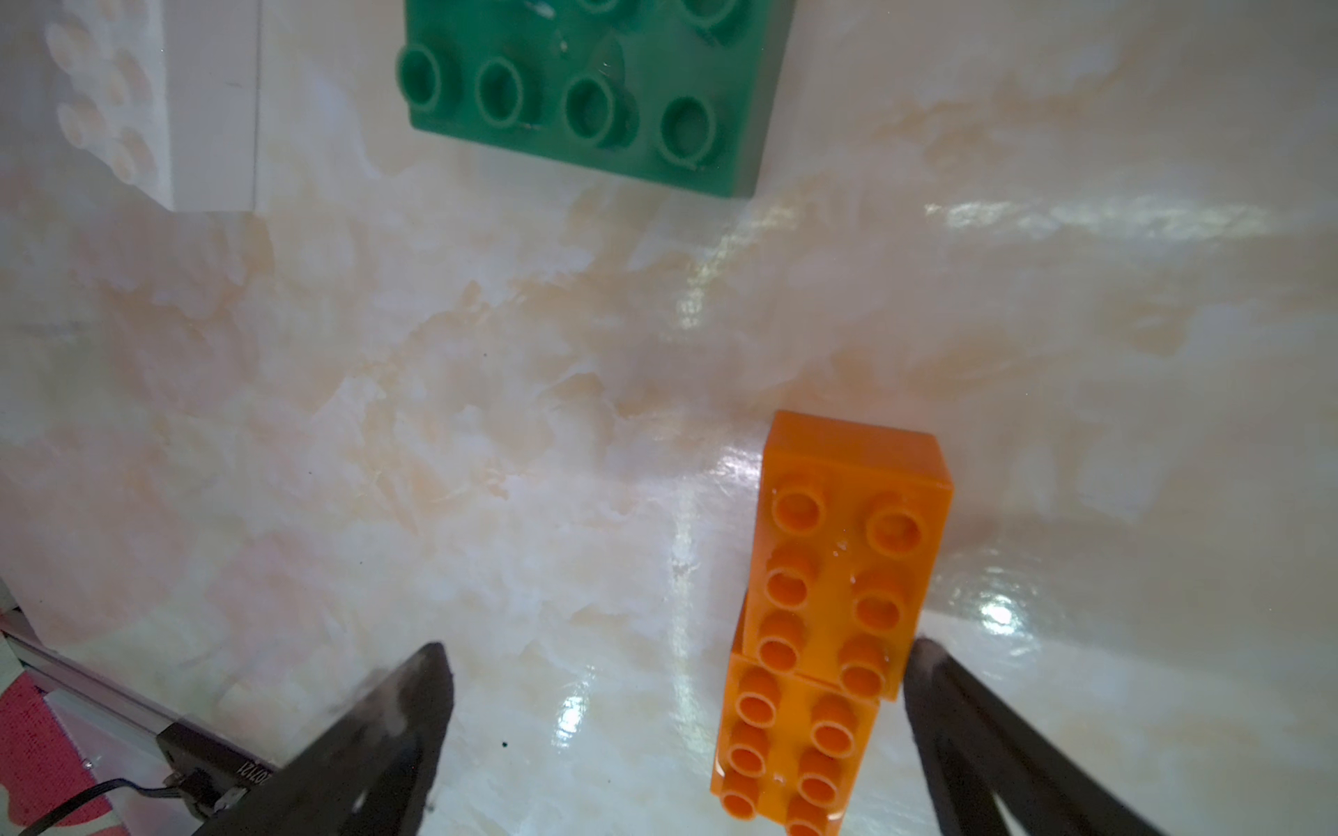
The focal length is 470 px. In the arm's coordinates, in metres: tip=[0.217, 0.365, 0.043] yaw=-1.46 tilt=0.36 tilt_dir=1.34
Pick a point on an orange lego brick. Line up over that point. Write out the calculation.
Orange lego brick: at (791, 741)
Going straight down, the gripper lands at: (713, 572)
Error right in the picture ~ 0.024 m
Error up in the picture ~ -0.023 m
Picture right, in the arm's axes = (cos(yaw), sin(yaw)) = (cos(-1.46), sin(-1.46)) = (0.111, -0.994)
Picture up, in the arm's axes = (-sin(yaw), cos(yaw)) = (0.994, 0.111)
Move = error right * picture right + error up * picture up = 0.024 * (0.111, -0.994) + (-0.023) * (0.994, 0.111) = (-0.020, -0.026) m
New position = tip + move = (0.217, 0.365) + (-0.020, -0.026) = (0.197, 0.339) m
Distance to move = sqrt((-0.020)**2 + (-0.026)**2) = 0.033 m
Lined up before the move (within 0.02 m)? 0.033 >= 0.02, so no
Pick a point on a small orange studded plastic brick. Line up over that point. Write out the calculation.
Small orange studded plastic brick: at (857, 483)
Going straight down, the gripper lands at: (713, 572)
Error right in the picture ~ 0.030 m
Error up in the picture ~ 0.041 m
Picture right, in the arm's axes = (cos(yaw), sin(yaw)) = (cos(-1.46), sin(-1.46)) = (0.111, -0.994)
Picture up, in the arm's axes = (-sin(yaw), cos(yaw)) = (0.994, 0.111)
Move = error right * picture right + error up * picture up = 0.030 * (0.111, -0.994) + 0.041 * (0.994, 0.111) = (0.044, -0.025) m
New position = tip + move = (0.217, 0.365) + (0.044, -0.025) = (0.261, 0.340) m
Distance to move = sqrt(0.044**2 + (-0.025)**2) = 0.051 m
Lined up before the move (within 0.02 m)? 0.051 >= 0.02, so no
